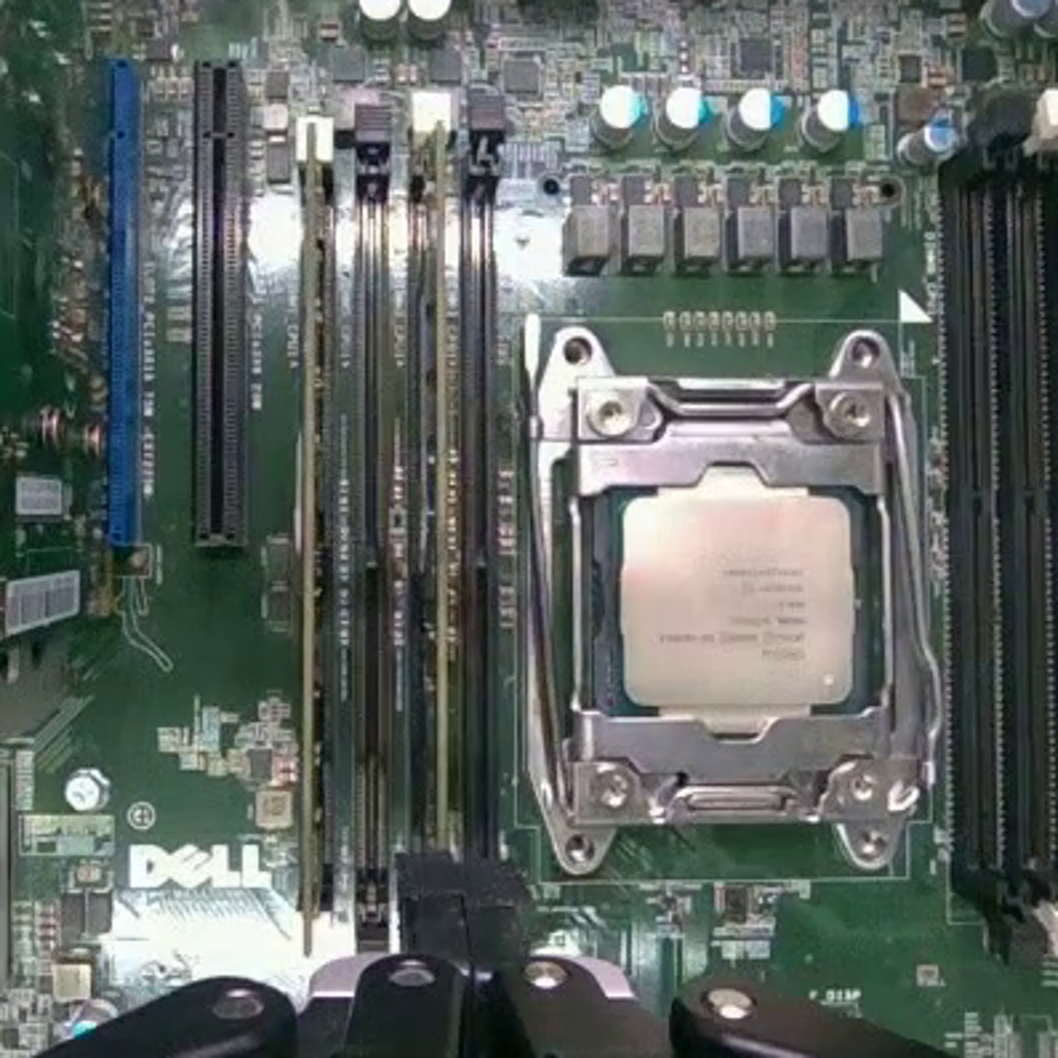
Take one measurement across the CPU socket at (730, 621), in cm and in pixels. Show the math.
True size ~ 8.2 cm
Opposite edges: (726, 378), (734, 821)
Apparent size = sqrt((734 - 726)**2 + (821 - 378)**2) = 443 px
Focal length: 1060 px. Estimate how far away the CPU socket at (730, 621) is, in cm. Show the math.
Depth = focal length * true size / apparent size = 1060 * 8.2 / 443 = 19.6 cm
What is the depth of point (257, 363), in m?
0.201
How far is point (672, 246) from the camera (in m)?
0.203
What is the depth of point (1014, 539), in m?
0.200
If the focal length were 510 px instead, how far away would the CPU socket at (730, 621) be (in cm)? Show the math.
Depth = focal length * true size / apparent size = 510 * 8.2 / 443 = 9.4 cm
